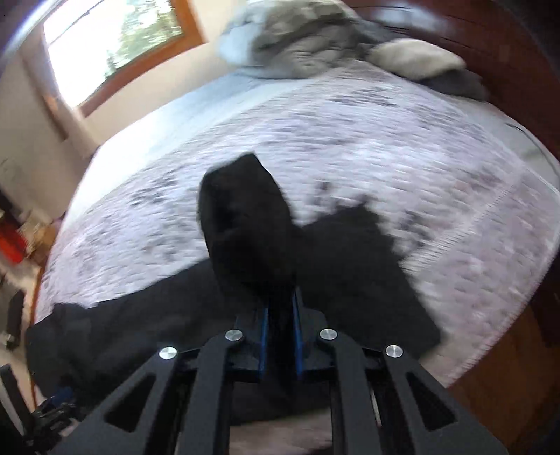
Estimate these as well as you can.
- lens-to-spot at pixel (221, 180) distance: 14.8 centimetres
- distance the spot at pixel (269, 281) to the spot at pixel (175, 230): 28.8 centimetres
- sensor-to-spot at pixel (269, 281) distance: 12.6 centimetres
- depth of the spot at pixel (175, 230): 34.9 centimetres
